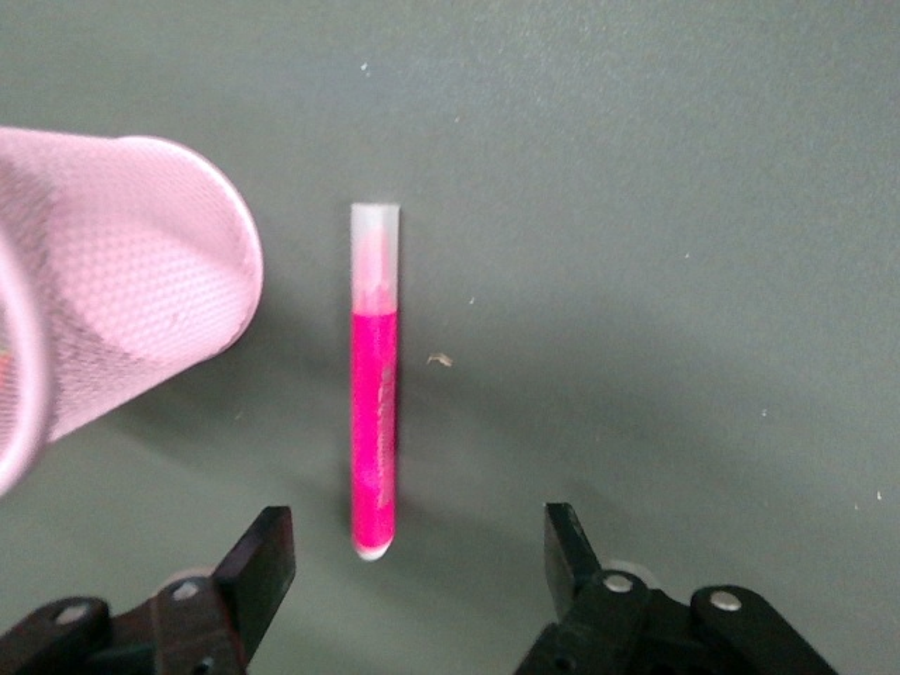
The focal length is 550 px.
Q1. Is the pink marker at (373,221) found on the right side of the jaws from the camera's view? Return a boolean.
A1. false

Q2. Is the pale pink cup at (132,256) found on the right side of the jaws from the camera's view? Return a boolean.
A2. false

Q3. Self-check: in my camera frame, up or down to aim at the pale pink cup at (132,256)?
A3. up

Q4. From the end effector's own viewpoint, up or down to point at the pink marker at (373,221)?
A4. up

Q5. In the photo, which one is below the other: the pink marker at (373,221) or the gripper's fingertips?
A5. the gripper's fingertips

